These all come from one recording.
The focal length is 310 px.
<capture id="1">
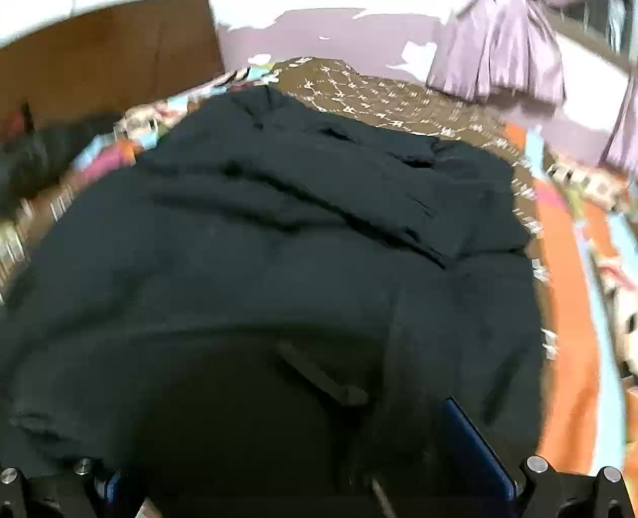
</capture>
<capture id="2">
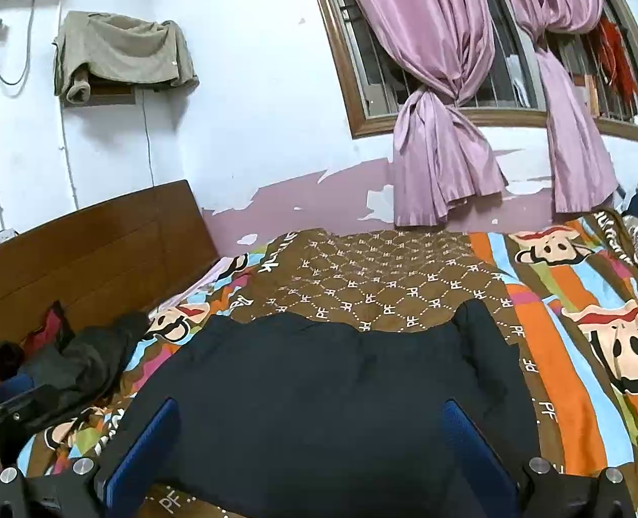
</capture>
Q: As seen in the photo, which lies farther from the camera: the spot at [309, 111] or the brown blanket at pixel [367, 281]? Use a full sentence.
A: Ranking the spot at [309, 111] and the brown blanket at pixel [367, 281] by depth, the farther comes out as the spot at [309, 111].
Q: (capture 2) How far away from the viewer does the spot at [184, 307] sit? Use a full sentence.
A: Measured from the camera, the spot at [184, 307] is 1000 mm away.
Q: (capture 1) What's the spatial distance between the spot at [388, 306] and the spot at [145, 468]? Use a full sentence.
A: Measured in 3D, the distance from the spot at [388, 306] to the spot at [145, 468] is 169 mm.
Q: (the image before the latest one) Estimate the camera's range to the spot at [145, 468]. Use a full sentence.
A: The spot at [145, 468] has a depth from the camera of 106 mm.
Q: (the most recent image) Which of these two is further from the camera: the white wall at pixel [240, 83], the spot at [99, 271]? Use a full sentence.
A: Between the white wall at pixel [240, 83] and the spot at [99, 271], the object deeper in the scene is the white wall at pixel [240, 83].
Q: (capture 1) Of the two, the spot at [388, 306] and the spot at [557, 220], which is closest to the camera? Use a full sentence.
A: Of the spot at [388, 306] and the spot at [557, 220], the one in front from the camera's view is the spot at [388, 306].
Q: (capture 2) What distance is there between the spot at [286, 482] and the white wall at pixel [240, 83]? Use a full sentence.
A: The distance of the spot at [286, 482] from the white wall at pixel [240, 83] is about 1563 mm.
